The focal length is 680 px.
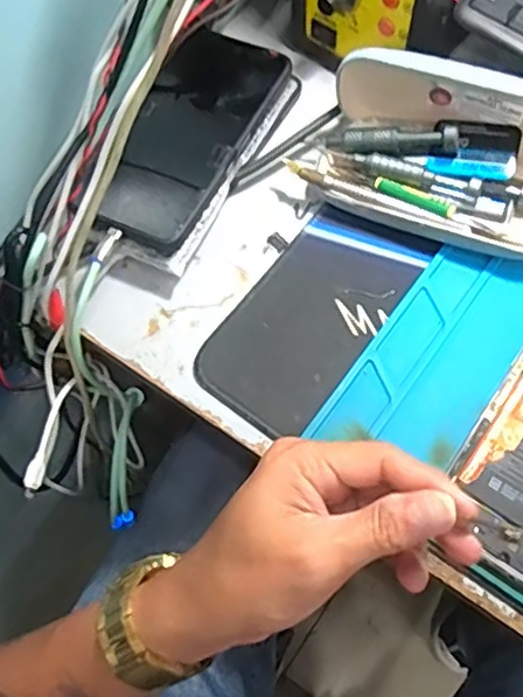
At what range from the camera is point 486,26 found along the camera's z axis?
1.455 ft

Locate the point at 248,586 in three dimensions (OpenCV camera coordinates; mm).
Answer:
(-5, 98, 276)

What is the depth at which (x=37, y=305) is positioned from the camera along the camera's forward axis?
1.403 ft

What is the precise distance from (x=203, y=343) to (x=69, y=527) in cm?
38.4

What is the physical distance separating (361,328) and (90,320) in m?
0.167

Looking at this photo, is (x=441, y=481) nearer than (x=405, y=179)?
Yes

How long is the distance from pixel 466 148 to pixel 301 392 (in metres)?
0.189

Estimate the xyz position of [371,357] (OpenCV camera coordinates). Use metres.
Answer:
(0.067, 0.006, 0.404)

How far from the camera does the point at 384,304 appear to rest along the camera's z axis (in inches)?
16.54

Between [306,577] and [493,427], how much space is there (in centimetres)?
16.0

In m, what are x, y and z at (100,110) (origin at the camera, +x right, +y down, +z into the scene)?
(-0.080, -0.120, 0.358)

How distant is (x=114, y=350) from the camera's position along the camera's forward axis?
423 millimetres

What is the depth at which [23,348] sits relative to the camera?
465 millimetres

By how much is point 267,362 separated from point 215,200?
11.0 cm

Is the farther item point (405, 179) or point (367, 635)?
point (367, 635)

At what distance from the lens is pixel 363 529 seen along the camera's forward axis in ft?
0.895

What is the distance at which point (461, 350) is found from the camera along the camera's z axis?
40.4 centimetres

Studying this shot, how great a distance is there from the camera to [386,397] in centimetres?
39.2

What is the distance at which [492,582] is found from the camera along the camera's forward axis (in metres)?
0.348

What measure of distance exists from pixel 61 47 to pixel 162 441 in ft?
1.145

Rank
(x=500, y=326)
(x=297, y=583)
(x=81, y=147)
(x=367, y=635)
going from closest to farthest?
(x=297, y=583) < (x=81, y=147) < (x=500, y=326) < (x=367, y=635)

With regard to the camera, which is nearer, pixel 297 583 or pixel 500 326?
pixel 297 583

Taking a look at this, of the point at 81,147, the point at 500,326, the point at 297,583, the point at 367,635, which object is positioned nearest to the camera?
the point at 297,583
